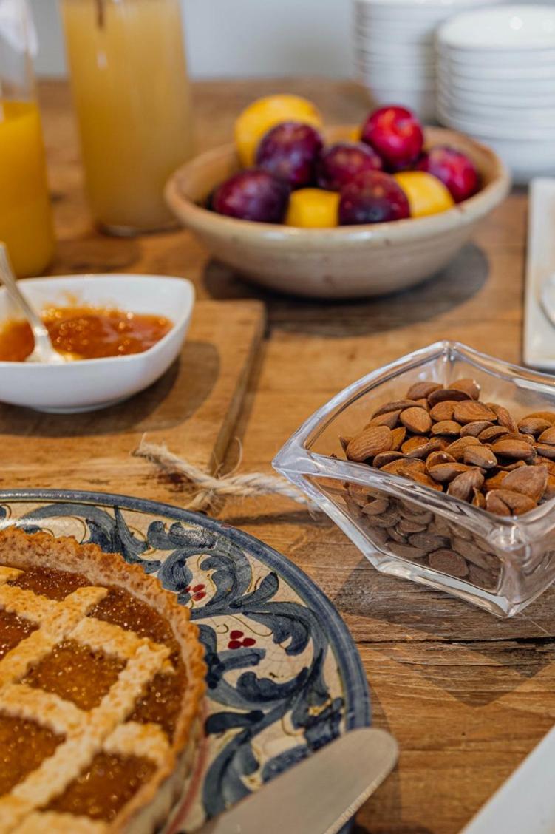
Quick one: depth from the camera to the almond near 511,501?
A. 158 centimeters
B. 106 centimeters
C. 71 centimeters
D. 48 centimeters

C

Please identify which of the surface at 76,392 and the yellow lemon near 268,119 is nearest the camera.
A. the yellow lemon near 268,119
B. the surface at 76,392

B

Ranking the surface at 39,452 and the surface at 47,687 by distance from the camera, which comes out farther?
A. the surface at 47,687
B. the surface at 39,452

B

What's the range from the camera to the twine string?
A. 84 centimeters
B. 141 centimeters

A

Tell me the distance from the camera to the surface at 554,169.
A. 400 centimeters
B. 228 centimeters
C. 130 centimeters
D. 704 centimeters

C

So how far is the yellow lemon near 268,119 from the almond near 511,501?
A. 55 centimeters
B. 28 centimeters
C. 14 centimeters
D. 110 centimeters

A

